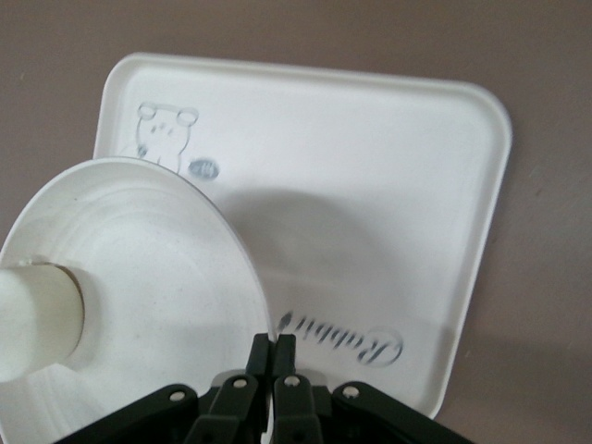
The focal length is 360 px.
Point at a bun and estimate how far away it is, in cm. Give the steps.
Position in the image: (32, 319)
Edges: (42, 264), (42, 368)
Size in the image = 368 - 264 = 104 px
Actual size ~ 5.5 cm
Distance from the camera = focal length * actual size / size in the image = 360 * 5.5 / 104 = 19.0 cm
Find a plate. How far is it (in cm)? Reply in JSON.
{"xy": [157, 277], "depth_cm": 19.5}
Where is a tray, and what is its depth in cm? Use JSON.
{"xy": [370, 203], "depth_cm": 23.5}
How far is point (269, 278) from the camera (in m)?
0.260
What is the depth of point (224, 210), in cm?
27.1
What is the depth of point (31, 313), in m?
0.177
